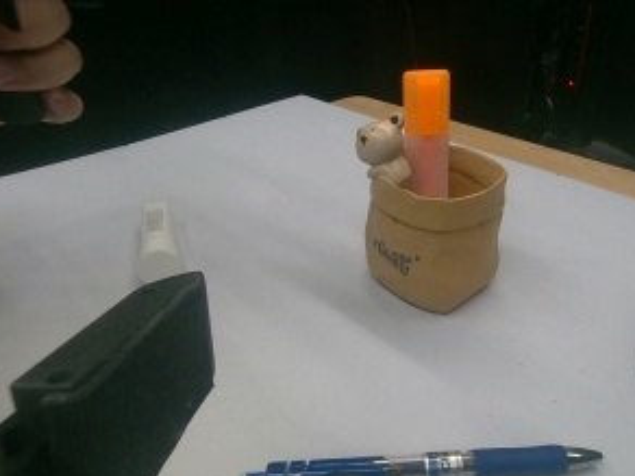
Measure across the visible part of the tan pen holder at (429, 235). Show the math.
Physical span: about 7.4 cm
Edges: (368, 222), (496, 233)
Apparent span = sqrt((496 - 368)^2 + (233 - 222)^2) = 128 px
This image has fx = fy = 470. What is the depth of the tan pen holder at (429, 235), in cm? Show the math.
Depth = focal length * physical span / apparent span = 470 * 7.4 / 128 = 27.2 cm
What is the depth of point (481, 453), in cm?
19.6
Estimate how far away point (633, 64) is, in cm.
169.1
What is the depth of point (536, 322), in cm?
27.4
